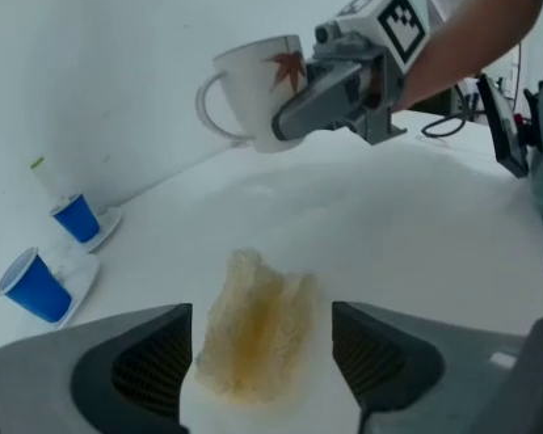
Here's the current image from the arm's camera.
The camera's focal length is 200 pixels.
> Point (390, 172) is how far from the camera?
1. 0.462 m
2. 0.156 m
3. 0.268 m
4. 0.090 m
3.
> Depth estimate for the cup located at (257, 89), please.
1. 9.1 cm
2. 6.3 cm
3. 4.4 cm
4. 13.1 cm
4.
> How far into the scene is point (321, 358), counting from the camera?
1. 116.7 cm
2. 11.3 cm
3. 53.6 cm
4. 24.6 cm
2.
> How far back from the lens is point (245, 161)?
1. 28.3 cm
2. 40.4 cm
2.
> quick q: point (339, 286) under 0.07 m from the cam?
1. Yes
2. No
2.
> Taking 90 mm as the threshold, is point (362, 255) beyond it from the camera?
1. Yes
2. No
1.
